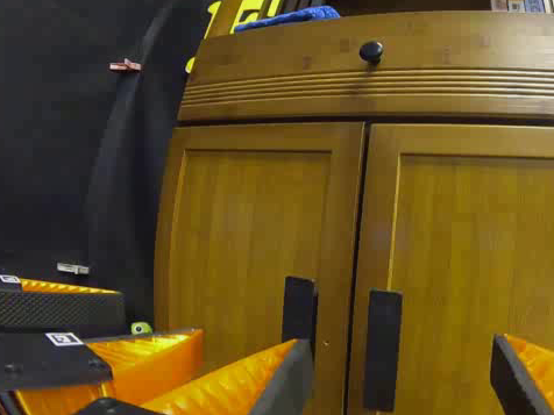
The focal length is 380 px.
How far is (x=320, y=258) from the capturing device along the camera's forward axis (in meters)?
0.385

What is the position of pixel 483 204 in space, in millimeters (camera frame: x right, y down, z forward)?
(188, -1, 303)

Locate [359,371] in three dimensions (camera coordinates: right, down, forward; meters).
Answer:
(0.073, 0.197, 0.352)

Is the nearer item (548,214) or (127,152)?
(548,214)

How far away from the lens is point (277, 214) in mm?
416

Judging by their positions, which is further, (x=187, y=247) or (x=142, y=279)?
(x=142, y=279)

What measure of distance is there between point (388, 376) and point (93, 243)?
0.988 metres

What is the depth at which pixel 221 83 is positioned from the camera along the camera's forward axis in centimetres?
48.4

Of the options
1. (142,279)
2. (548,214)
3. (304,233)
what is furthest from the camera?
(142,279)

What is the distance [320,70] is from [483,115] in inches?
7.86

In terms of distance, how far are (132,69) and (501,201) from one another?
1.182 meters

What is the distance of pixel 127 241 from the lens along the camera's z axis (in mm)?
1108

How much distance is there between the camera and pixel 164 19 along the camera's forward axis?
1161 millimetres

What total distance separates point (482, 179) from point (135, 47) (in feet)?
4.011

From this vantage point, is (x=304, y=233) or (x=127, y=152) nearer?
(x=304, y=233)

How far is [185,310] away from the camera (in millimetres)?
474

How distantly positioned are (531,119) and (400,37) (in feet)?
0.602

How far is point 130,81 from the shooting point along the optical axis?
3.650 feet

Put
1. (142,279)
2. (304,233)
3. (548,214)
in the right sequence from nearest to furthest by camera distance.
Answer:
(548,214), (304,233), (142,279)

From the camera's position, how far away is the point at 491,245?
29.6 cm

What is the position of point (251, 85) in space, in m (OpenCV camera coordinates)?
(-0.039, -0.174, 0.456)

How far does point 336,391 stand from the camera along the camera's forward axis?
1.197ft

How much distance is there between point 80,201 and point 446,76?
1050mm
